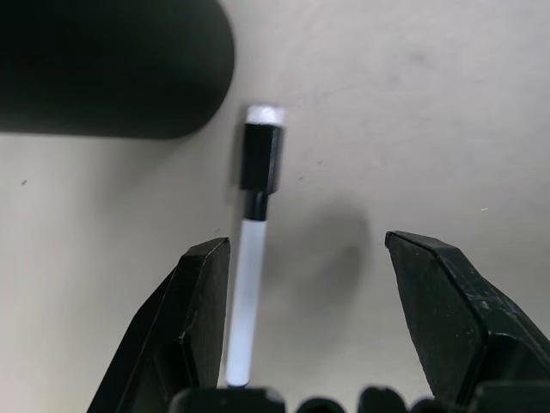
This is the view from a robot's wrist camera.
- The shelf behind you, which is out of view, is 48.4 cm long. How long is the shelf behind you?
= The shelf behind me is 48.4 cm long.
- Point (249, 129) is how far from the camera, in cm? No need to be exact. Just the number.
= 12
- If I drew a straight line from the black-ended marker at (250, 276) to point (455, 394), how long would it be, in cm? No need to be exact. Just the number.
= 8
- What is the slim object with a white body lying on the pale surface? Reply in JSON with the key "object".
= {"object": "marker"}
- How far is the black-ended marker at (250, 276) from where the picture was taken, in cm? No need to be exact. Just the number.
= 13
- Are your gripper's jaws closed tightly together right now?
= No, they're apart.
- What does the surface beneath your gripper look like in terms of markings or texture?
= It is a pale grey surface with faint smudges and a few tiny specks.
